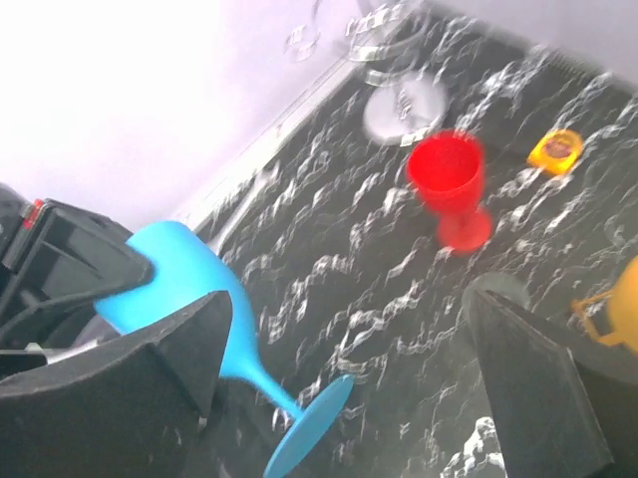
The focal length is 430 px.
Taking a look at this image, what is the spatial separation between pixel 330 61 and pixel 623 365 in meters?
0.92

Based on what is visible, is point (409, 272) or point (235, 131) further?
point (235, 131)

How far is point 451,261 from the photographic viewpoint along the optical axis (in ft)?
1.94

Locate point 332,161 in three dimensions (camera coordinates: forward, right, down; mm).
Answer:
(748, 24, -133)

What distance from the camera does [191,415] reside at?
12.0cm

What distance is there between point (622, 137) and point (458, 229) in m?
0.26

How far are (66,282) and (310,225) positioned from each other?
1.466 ft

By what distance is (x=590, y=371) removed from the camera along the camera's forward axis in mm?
70

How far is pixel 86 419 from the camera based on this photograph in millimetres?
77

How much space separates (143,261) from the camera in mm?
273

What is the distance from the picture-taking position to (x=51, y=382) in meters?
0.07

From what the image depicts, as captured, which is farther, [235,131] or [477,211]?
[235,131]

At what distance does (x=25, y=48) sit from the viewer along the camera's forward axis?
0.60 meters

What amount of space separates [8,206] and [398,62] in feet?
1.51

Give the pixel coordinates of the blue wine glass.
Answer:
(171, 279)

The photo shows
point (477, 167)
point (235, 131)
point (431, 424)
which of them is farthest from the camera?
point (235, 131)

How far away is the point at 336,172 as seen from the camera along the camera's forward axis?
0.73 m

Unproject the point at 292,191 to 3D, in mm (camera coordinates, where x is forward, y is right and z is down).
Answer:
(756, -44, -82)
